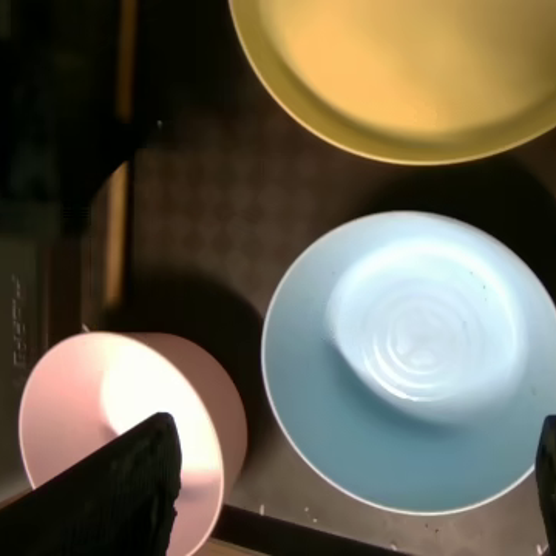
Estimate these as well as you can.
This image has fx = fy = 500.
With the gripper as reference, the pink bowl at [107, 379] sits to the left.
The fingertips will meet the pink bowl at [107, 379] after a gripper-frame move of 6 inches left, 4 inches down and 6 inches forward.
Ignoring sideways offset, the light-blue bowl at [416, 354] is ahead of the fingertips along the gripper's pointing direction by 5 inches.
